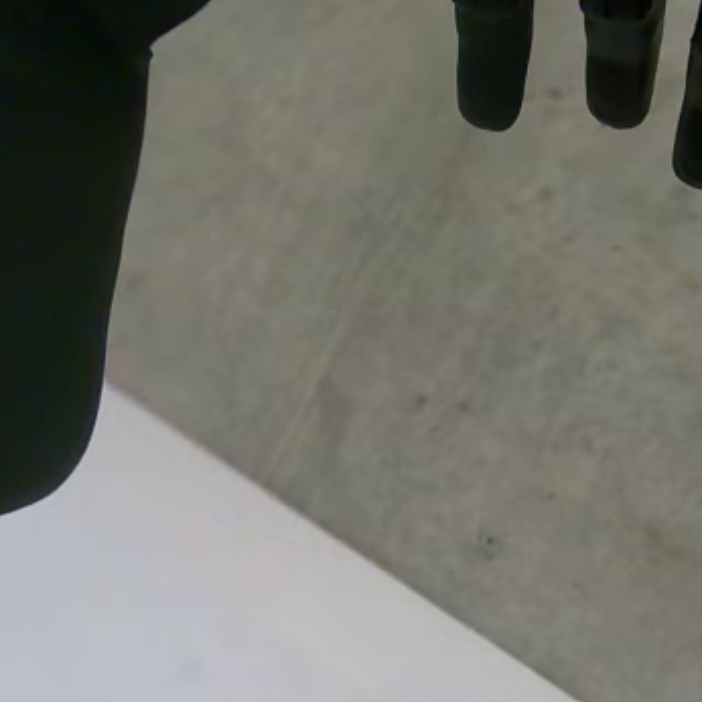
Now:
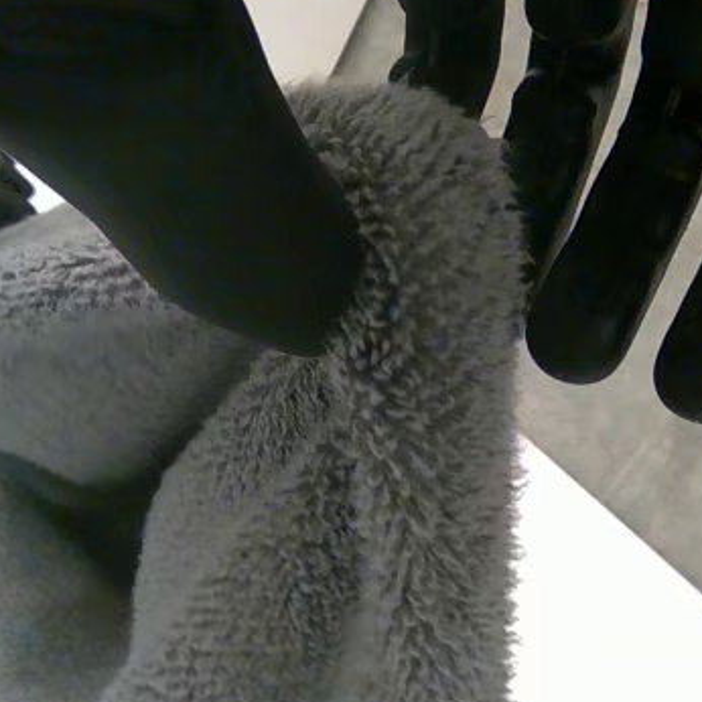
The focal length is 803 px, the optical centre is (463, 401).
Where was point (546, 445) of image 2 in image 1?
[198, 433]
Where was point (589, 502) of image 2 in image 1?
[244, 488]
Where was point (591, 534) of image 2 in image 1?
[244, 523]
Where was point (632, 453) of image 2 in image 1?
[283, 431]
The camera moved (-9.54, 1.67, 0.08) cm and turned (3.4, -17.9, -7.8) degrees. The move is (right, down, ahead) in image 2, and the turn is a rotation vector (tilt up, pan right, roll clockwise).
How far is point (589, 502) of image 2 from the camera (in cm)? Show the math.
Match in image 1: (244, 488)
Lens distortion: small
With the camera's turn undone = (244, 488) rotated by (-3.4, 17.9, 7.8) degrees = (486, 520)
Shift in x = 486 − 589 = -103 px
Pixels from centre = 486 − 463 = 23 px
Depth = (focal length × move right − pixels from centre × move ahead) / shift = (803 × (-9.54) − 23 × 0.08) / (-103) = (-7660.62 − 1.84) / (-103) = -7662.46 / (-103) = 74.4 cm
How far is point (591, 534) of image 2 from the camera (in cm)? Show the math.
Match in image 1: (244, 523)
Lens distortion: small
With the camera's turn undone = (244, 523) rotated by (-3.4, 17.9, 7.8) degrees = (481, 554)
Shift in x = 481 − 591 = -110 px
Pixels from centre = 481 − 463 = 18 px
Depth = (focal length × move right − pixels from centre × move ahead) / shift = (803 × (-9.54) − 18 × 0.08) / (-110) = (-7660.62 − 1.44) / (-110) = -7662.06 / (-110) = 69.7 cm
